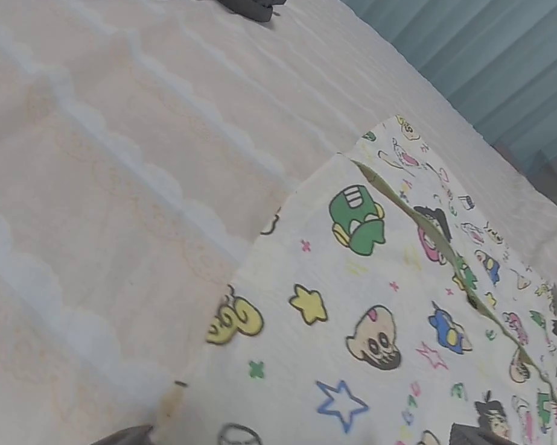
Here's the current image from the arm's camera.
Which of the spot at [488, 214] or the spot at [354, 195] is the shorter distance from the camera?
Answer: spot at [354, 195]
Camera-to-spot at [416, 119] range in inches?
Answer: 21.2
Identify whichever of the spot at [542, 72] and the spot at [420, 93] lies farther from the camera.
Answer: spot at [542, 72]
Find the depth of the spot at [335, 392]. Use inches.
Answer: 4.6
